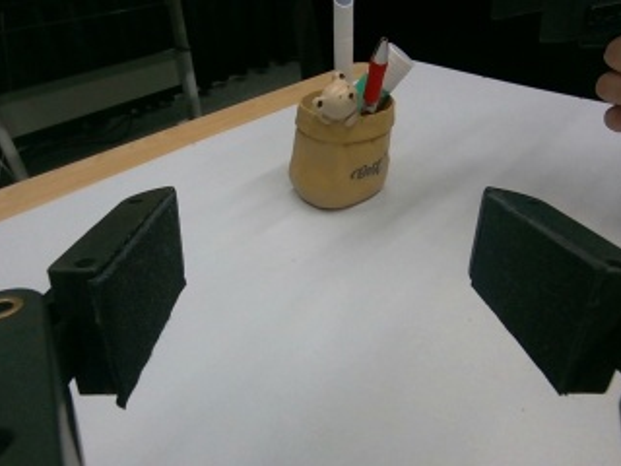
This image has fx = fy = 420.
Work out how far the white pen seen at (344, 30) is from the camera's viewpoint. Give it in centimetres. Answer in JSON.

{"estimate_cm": 28.0}

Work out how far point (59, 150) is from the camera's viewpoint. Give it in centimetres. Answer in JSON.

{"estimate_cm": 191.2}

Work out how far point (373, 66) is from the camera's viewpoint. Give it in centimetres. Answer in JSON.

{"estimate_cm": 27.0}

